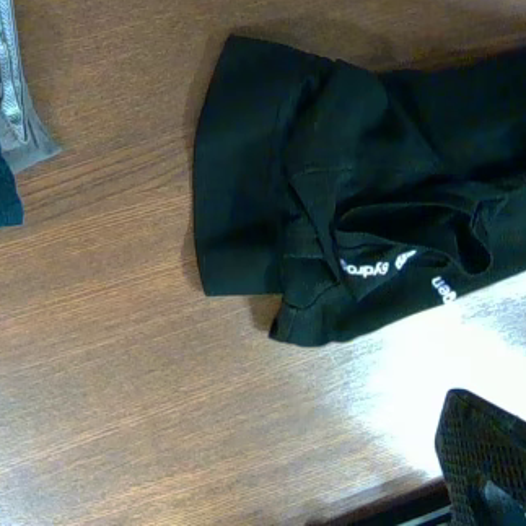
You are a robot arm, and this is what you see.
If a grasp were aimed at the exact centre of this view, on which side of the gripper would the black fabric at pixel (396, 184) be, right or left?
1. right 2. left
1
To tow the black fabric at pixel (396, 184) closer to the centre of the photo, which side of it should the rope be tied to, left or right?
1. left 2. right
1
